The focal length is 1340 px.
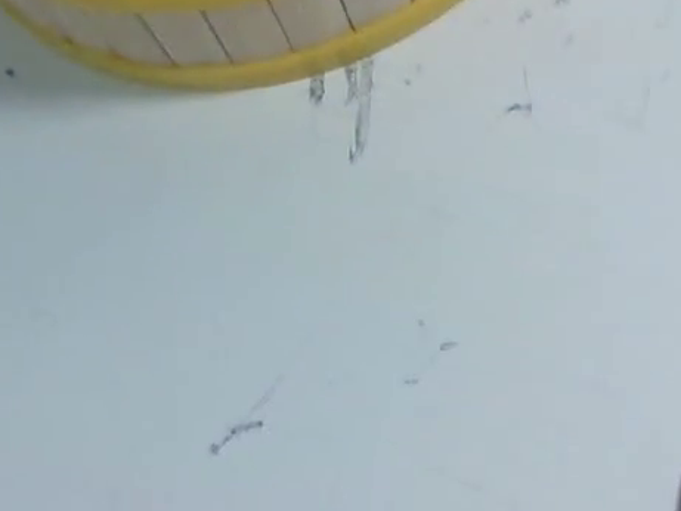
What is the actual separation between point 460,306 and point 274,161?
7.2 centimetres

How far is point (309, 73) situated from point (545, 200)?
0.080 m

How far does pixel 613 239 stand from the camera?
1.220 ft

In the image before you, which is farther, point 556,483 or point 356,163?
point 356,163

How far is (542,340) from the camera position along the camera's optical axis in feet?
1.213

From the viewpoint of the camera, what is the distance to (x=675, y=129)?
37.5 cm

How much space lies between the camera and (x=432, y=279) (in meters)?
0.381

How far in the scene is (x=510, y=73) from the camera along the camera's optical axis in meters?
0.389

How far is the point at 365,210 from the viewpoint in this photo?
390mm

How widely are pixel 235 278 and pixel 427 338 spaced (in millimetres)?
60

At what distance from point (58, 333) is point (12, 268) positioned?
0.089ft

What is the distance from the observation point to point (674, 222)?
0.369 meters

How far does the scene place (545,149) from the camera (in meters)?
0.382

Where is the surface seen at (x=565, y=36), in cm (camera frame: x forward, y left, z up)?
(38.8, -6.4, 6.3)

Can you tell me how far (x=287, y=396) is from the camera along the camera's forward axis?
1.253ft

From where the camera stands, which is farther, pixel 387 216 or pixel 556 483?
pixel 387 216

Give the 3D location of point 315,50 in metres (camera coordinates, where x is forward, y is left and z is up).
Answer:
(0.389, 0.007, 0.059)

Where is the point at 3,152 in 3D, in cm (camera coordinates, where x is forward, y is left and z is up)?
(42.2, 10.8, 3.3)

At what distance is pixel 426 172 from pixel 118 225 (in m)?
0.095

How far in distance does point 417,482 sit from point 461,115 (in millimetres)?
105
